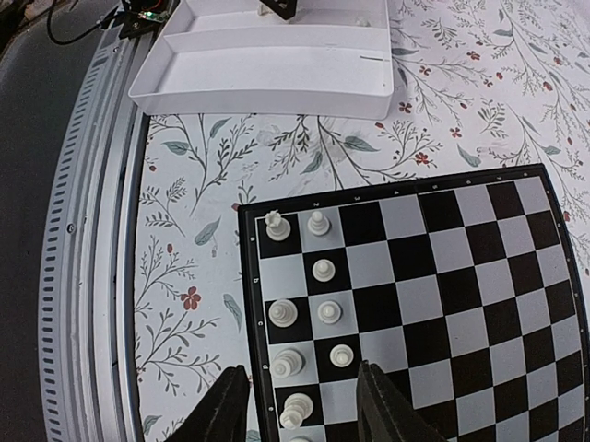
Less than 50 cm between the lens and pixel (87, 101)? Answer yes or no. Yes
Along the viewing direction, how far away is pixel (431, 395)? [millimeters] 183 mm
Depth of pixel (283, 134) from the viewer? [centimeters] 28.2 cm
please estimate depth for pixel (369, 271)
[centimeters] 21.8 cm
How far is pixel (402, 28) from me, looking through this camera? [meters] 0.319 m
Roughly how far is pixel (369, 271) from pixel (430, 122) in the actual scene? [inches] 6.3 in
